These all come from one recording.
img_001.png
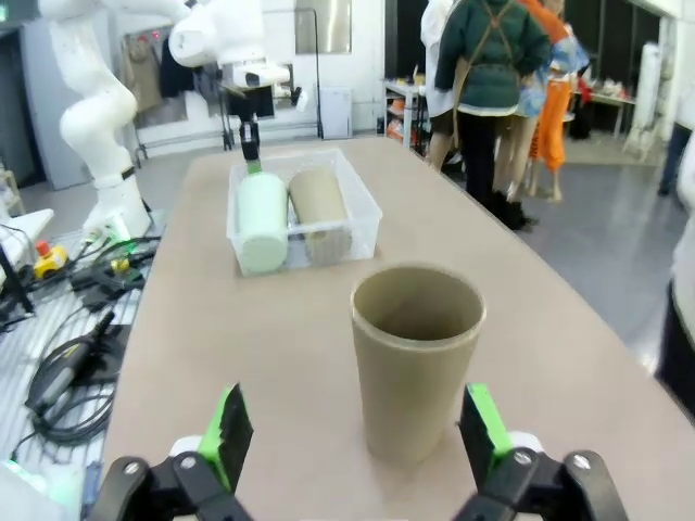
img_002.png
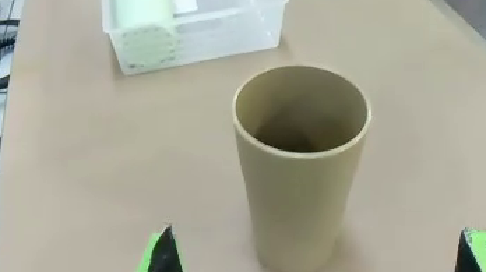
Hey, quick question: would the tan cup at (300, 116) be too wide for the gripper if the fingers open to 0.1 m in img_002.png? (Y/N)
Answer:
N
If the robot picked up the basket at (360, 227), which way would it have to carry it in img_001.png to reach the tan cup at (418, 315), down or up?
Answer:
down
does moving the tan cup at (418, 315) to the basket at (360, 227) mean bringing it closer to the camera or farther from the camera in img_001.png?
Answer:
farther
